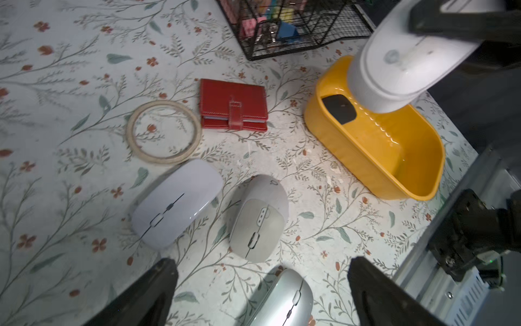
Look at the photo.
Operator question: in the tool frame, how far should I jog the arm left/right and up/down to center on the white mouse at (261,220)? 1mm to the right, 69mm down
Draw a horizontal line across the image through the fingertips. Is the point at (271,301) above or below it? below
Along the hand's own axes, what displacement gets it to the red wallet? 42mm to the left, 35mm up, 220mm forward
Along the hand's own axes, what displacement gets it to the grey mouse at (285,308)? 28mm to the right, 146mm down, 54mm forward
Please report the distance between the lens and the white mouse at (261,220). 219mm
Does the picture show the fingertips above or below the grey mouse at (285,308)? above
